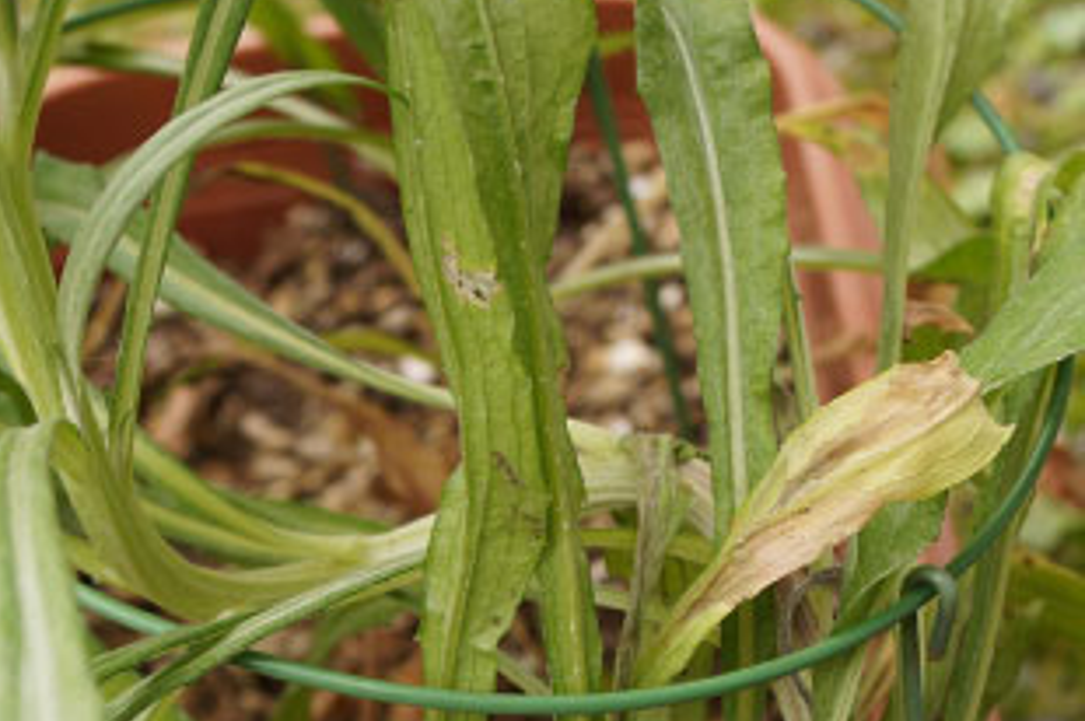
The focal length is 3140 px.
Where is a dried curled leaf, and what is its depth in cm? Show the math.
Pixel: (838, 488)
Edge pixels: (649, 659), (974, 379)
Apparent size = √((974 − 649)² + (659 − 379)²) = 429 px
Actual size ≈ 7.6 cm
Distance from the camera = focal length × actual size ÷ apparent size = 3140 × 7.6 ÷ 429 = 55.6 cm
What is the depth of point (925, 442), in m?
0.553
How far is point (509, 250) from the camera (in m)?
0.559
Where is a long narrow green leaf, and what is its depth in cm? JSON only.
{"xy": [701, 124], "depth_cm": 60.8}
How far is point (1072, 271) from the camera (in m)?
0.564
